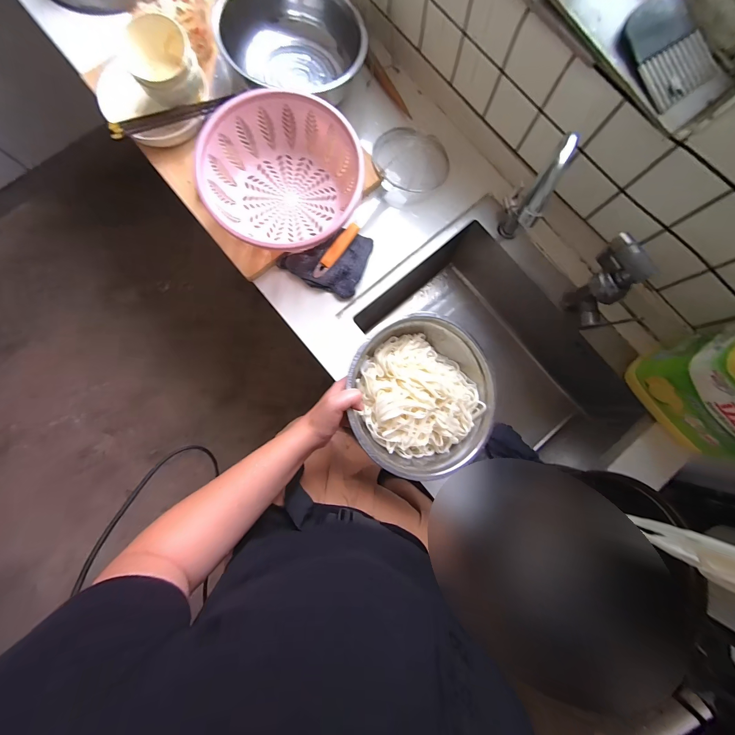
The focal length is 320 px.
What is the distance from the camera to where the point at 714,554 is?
0.307 m

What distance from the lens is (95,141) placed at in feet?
4.350

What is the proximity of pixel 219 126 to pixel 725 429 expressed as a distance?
3.410 feet

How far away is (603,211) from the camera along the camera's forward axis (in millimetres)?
629

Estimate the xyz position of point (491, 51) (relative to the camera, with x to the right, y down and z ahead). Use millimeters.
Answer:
(224, -570, 583)

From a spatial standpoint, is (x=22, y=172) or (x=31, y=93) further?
(x=22, y=172)

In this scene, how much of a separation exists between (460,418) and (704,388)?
1.423 feet

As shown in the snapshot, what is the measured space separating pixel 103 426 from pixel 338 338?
1.420 m

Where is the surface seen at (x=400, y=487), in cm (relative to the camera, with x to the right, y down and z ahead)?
(5.4, 19.9, 53.4)

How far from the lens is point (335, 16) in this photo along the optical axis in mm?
620

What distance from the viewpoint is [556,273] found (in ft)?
2.417

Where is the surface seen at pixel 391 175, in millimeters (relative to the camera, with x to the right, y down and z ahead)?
(52, -410, 689)

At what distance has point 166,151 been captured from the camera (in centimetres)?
66.8

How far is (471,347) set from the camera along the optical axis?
0.475 m

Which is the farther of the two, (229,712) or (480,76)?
(480,76)

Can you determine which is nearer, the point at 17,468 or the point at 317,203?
the point at 317,203

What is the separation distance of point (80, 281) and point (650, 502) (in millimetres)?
2109

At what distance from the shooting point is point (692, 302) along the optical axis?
24.84 inches

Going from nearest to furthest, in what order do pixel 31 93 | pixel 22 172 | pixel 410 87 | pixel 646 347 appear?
pixel 646 347
pixel 410 87
pixel 31 93
pixel 22 172

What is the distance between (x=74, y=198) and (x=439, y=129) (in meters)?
1.603

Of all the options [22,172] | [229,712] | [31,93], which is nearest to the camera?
[229,712]

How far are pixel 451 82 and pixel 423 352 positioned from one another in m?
0.628

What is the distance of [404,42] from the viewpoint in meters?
0.699
